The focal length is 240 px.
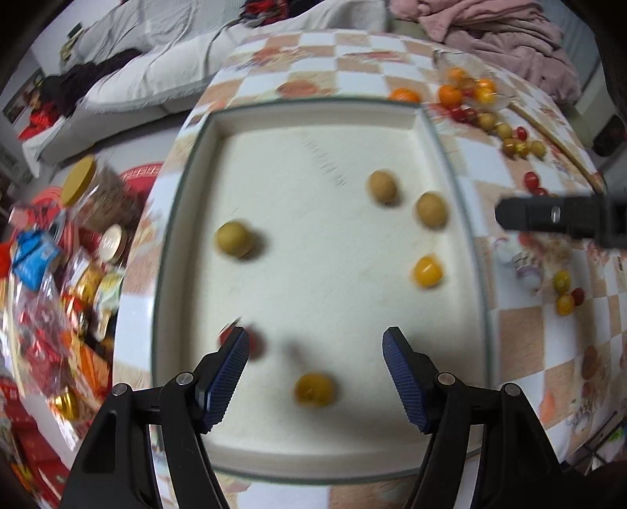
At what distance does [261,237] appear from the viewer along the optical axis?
173mm

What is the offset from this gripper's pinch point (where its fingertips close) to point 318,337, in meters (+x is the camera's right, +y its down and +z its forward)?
(0.002, 0.010, 0.019)

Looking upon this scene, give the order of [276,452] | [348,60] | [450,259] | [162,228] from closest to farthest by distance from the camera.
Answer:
[276,452]
[450,259]
[162,228]
[348,60]

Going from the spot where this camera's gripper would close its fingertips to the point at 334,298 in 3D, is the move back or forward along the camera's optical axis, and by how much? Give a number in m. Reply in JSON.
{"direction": "forward", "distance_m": 0.027}

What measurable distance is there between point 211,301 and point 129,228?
396mm

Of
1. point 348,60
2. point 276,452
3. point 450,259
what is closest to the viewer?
point 276,452

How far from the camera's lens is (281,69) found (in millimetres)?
264

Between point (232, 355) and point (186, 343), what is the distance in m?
0.09

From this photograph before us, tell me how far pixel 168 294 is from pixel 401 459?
18.9 cm

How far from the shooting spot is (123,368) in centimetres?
14.8

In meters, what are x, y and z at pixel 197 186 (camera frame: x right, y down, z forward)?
(-0.099, -0.068, 0.177)

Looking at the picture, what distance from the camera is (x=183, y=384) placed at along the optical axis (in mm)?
68

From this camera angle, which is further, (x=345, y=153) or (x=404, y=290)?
(x=345, y=153)

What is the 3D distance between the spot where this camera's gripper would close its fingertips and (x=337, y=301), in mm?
32

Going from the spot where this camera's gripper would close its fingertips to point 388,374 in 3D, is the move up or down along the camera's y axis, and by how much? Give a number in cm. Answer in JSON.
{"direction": "down", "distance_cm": 3.5}

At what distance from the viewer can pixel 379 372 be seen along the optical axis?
14.1 centimetres

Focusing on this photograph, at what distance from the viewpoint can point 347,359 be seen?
5.71 inches

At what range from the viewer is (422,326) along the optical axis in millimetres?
149

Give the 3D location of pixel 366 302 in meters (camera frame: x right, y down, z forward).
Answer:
(0.033, 0.023, 0.156)

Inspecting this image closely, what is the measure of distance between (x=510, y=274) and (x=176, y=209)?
0.906 feet

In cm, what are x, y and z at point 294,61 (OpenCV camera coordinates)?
(-3.2, -31.9, 27.3)

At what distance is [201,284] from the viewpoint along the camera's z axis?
0.540ft

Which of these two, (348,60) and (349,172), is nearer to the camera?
(349,172)

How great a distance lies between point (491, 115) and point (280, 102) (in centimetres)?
25.6

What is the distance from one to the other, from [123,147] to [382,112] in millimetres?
1664

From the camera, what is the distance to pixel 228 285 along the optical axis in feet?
0.54

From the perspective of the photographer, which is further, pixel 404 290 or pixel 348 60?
pixel 348 60
